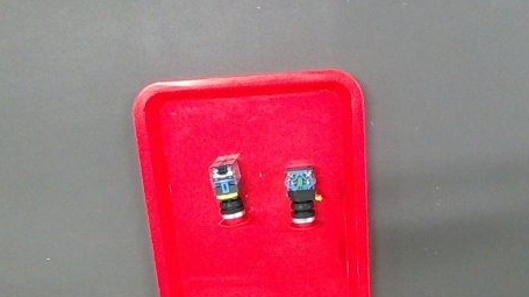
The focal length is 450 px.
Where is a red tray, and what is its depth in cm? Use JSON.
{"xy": [255, 278], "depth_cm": 58.9}
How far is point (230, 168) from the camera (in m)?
0.529
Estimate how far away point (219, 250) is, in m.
0.580
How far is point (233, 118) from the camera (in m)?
0.543
